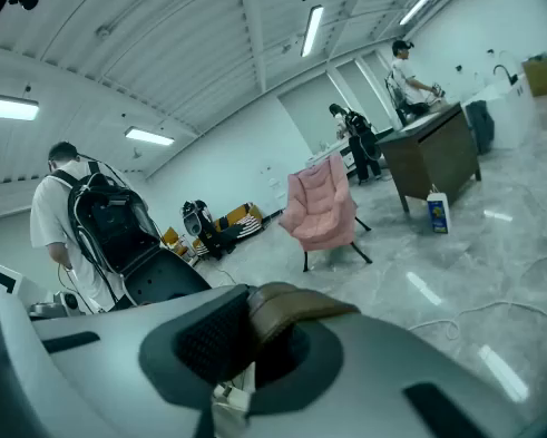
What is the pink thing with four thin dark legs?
It is a pink upholstered armchair.
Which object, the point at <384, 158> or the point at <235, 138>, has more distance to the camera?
The point at <235, 138>.
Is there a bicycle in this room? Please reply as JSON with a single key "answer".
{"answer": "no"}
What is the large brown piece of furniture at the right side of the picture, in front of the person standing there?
A wooden desk
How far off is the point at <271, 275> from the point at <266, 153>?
2.82 meters.
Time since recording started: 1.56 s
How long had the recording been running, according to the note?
The recording had been running for 1.56 s.
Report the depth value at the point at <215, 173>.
3.77 meters.
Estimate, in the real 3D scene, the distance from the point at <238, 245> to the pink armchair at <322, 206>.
2.34 meters.
